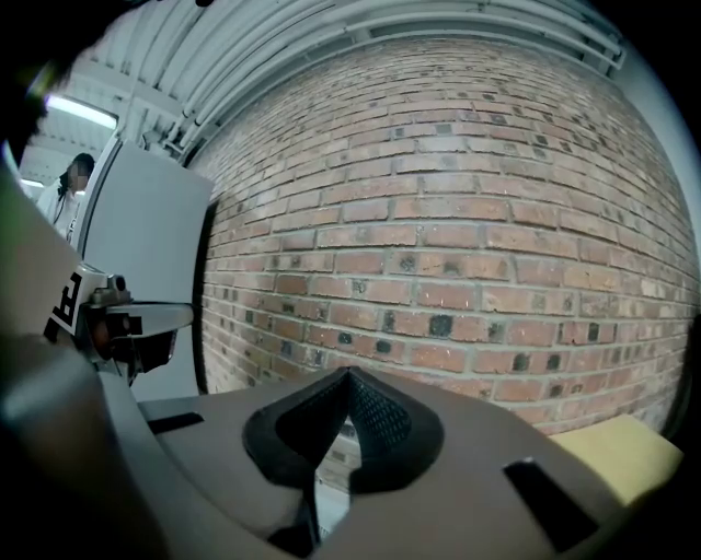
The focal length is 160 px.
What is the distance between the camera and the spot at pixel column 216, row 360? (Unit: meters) Roughly 0.589 meters.
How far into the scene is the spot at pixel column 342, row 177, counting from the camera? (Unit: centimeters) 38.6 centimeters or so.
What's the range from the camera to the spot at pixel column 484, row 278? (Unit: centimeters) Estimated at 25.4 centimeters.
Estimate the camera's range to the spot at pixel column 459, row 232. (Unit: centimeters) That's 27.6 centimeters.
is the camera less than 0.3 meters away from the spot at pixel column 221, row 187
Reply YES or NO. NO
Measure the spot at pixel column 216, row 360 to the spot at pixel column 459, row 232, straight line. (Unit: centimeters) That's roughly 97.8 centimeters.
